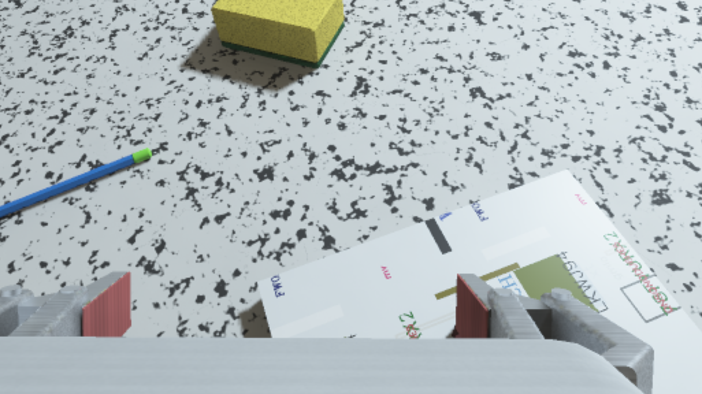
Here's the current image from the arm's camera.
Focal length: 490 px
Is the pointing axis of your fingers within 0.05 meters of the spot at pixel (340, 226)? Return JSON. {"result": true}
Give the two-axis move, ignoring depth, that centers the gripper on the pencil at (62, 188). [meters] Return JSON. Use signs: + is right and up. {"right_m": -0.168, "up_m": 0.007}
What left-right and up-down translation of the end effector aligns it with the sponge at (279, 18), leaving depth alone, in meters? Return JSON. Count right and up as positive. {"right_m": -0.026, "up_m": 0.128}
